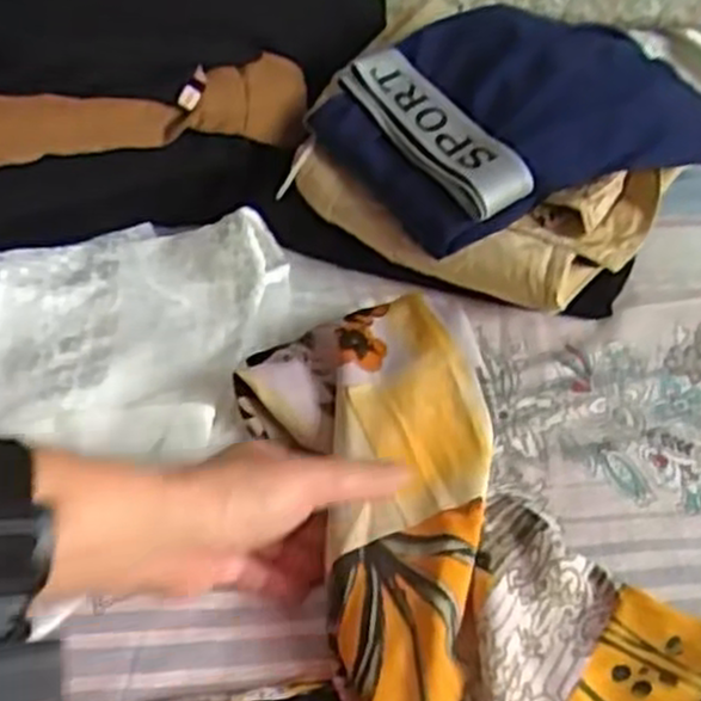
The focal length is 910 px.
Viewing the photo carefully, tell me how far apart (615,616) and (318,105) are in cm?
36.8

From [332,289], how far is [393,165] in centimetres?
9.2

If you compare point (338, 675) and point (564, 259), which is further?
point (564, 259)

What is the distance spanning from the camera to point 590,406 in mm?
534

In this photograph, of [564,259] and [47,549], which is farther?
[564,259]

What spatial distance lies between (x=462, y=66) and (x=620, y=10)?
243 mm

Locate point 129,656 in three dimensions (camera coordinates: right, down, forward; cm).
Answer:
(-10.9, 15.1, 45.0)

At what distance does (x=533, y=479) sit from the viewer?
1.654 ft

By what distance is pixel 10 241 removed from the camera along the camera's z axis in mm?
598

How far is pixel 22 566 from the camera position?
33.0cm

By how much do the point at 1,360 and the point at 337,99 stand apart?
0.268 m

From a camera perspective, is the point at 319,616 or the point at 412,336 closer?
the point at 319,616

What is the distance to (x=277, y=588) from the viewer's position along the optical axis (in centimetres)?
47.6

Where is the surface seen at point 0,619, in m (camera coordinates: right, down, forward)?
(-0.129, 0.099, 0.335)

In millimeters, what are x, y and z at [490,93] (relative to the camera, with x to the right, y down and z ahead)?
(91, -167, 587)

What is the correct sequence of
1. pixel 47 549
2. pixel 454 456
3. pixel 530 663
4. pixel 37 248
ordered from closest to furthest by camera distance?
pixel 47 549 < pixel 530 663 < pixel 454 456 < pixel 37 248

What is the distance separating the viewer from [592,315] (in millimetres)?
581

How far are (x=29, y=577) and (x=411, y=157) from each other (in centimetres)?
35.0

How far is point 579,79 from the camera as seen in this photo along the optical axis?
0.560 meters

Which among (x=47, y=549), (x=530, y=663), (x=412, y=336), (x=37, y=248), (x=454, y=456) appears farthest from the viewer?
(x=37, y=248)

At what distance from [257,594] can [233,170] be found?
11.29 inches

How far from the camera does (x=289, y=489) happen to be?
0.398 metres

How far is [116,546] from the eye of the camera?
1.148 feet
